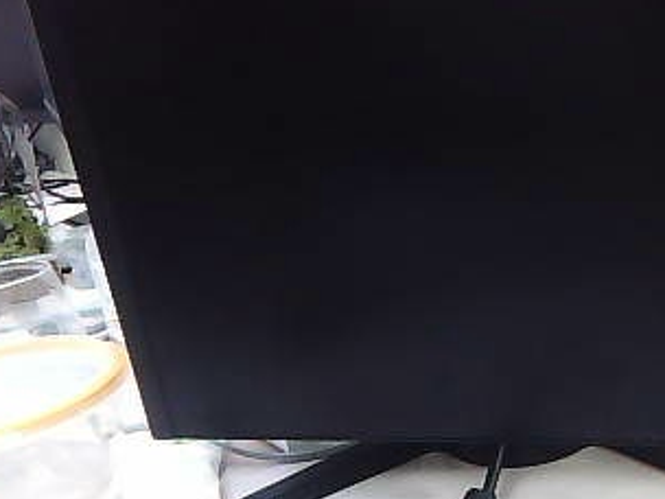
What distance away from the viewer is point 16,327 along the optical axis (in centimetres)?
88.0

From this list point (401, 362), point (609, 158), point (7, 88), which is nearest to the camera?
point (609, 158)

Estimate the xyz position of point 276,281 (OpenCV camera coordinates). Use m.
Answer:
(-0.027, 0.015, 0.482)

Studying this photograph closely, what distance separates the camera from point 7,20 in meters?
1.510

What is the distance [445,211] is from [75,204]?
1139mm

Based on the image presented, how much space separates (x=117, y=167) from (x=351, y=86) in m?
0.127

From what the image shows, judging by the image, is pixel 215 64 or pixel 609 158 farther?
pixel 215 64

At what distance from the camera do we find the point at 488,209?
431 millimetres

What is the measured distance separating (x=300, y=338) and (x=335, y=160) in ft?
0.308

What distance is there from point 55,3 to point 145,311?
0.150m

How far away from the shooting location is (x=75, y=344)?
64.5cm

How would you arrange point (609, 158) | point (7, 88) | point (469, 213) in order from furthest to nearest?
1. point (7, 88)
2. point (469, 213)
3. point (609, 158)

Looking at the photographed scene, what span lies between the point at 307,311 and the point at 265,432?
7.9cm

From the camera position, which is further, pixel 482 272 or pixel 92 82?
pixel 92 82

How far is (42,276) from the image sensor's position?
962 mm

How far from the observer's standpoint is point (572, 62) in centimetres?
39.8

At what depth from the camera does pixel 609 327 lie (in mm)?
431

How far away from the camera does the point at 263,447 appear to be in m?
0.604

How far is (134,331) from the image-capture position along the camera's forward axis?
522 millimetres

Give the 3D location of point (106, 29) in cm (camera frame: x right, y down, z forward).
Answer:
(-10.0, -9.6, 46.4)

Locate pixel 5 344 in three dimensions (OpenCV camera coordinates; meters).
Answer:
(-0.213, 0.063, 0.665)

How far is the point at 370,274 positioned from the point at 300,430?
102 millimetres
